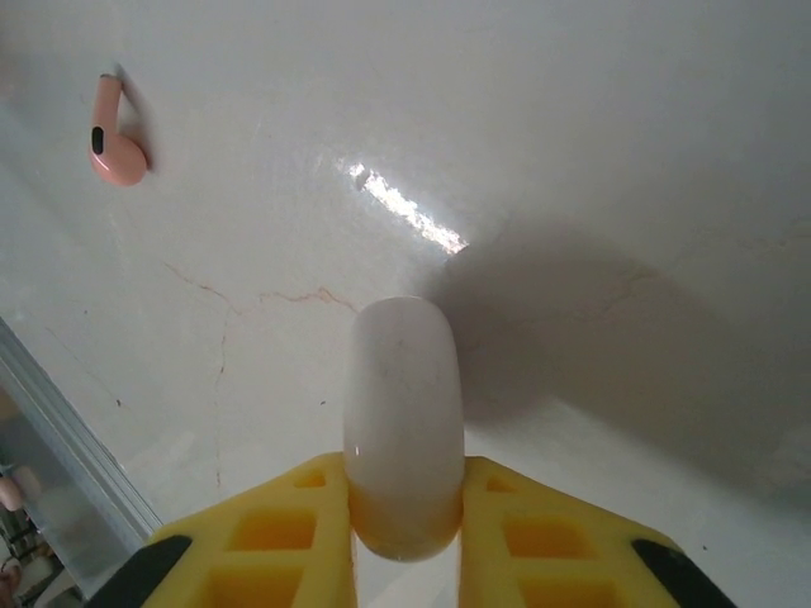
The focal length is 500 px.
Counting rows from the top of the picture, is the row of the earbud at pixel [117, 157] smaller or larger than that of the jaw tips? smaller
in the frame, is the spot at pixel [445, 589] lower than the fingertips yep
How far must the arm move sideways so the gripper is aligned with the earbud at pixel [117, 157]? 9.0 cm to the left
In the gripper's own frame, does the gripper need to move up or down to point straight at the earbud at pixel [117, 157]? up
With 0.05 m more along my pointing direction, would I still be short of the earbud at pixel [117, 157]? yep
